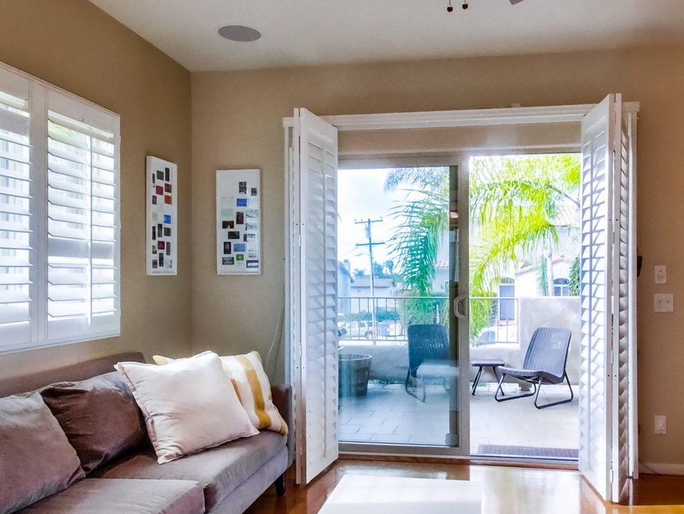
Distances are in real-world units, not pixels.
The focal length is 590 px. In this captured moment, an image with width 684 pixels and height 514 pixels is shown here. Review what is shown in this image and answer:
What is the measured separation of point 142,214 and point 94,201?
18.8 inches

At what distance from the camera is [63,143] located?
2.92 m

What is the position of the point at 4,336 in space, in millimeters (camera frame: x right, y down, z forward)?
(-1354, 335, 2492)

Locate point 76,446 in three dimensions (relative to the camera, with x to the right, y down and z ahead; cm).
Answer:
(-105, 76, 238)

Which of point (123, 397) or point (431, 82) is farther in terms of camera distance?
point (431, 82)

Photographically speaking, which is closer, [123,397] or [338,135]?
[123,397]

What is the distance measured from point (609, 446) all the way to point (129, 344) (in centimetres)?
270

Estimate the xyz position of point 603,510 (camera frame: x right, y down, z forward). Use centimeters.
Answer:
(137, 132, 289)

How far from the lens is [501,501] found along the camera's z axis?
9.96 ft

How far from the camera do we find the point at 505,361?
228 inches

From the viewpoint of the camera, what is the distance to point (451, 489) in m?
2.23

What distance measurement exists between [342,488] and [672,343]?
2369 millimetres

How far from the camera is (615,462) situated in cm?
298

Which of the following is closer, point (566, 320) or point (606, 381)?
point (606, 381)

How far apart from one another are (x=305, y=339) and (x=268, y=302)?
28.4 inches

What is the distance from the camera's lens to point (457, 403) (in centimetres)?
385

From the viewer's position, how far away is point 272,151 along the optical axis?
161 inches

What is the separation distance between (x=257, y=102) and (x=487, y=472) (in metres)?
2.85

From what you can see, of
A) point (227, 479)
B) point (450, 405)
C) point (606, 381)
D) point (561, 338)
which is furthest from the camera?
point (561, 338)

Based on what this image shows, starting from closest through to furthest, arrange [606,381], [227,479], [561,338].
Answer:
[227,479]
[606,381]
[561,338]

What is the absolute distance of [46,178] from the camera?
2.79m

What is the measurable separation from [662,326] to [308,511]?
237 cm

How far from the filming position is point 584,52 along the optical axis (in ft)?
12.0
